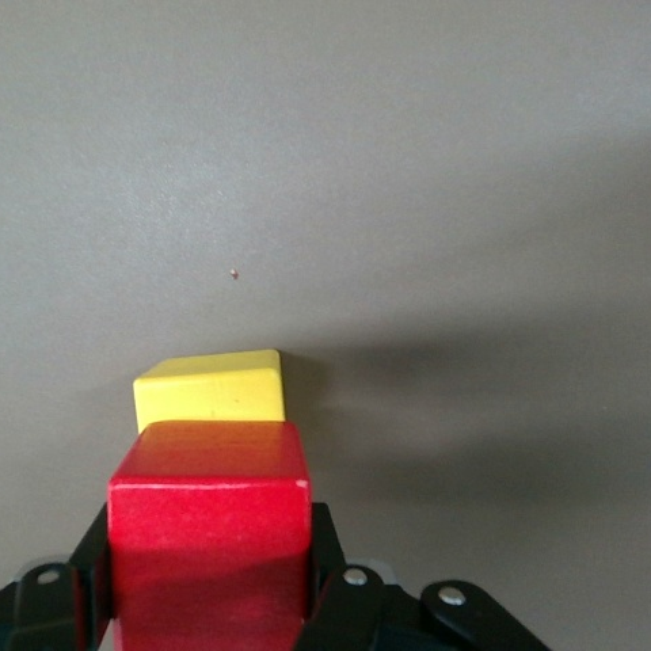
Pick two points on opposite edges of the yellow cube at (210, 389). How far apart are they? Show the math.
True size ≈ 4.7 cm
Endpoints: (135, 395), (281, 385)
Apparent size = √((281 − 135)² + (395 − 385)²) = 146 px
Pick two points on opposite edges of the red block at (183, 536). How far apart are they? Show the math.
True size ≈ 4.9 cm
Endpoints: (109, 536), (309, 536)
Apparent size = 309 − 109 = 200 px
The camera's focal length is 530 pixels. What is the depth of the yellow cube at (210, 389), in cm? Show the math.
Distance = focal length × true size ÷ apparent size = 530 × 4.7 ÷ 146 = 17.1 cm
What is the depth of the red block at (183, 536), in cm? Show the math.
Distance = focal length × true size ÷ apparent size = 530 × 4.9 ÷ 200 = 13.0 cm
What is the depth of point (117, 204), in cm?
20.7
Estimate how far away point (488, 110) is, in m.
0.193
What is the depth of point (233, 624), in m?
0.128
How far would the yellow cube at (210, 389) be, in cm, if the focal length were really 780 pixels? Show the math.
Distance = focal length × true size ÷ apparent size = 780 × 4.7 ÷ 146 = 25.1 cm
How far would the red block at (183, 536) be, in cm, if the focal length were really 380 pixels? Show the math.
Distance = focal length × true size ÷ apparent size = 380 × 4.9 ÷ 200 = 9.3 cm
